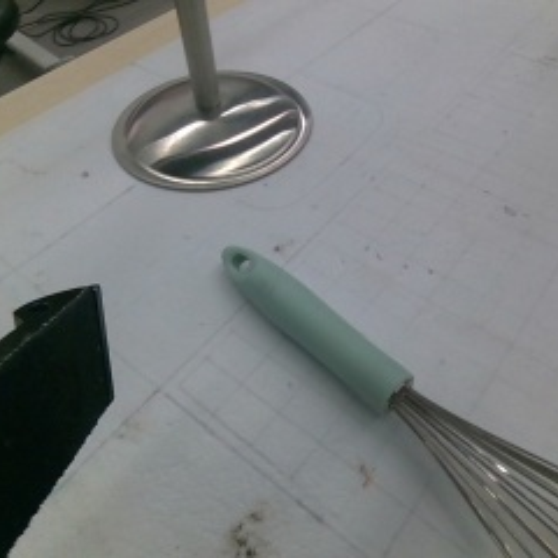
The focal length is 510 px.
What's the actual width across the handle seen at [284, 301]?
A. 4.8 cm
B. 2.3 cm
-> B
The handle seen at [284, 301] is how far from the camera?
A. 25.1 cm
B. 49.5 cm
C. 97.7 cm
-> A
